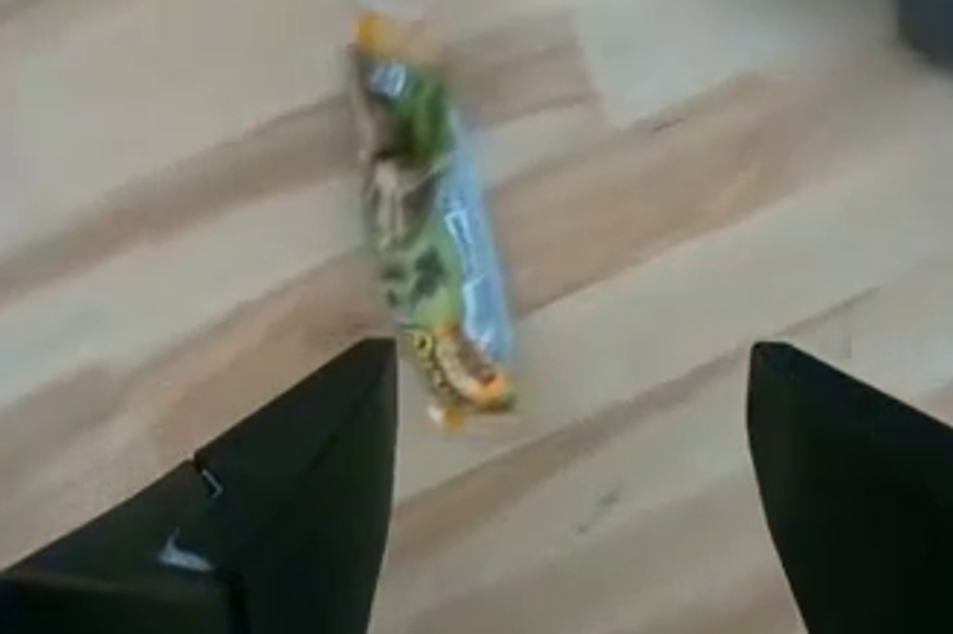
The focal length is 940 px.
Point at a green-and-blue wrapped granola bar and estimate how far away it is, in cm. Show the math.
Position in the image: (433, 253)
Endpoints: (372, 6), (476, 413)
Size in the image = sqrt((476 - 372)**2 + (413 - 6)**2) = 420 px
True size ~ 12.0 cm
Depth = focal length * true size / size in the image = 940 * 12.0 / 420 = 26.9 cm
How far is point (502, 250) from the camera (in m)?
0.285
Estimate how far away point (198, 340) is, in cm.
28.1
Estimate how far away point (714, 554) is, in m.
0.336
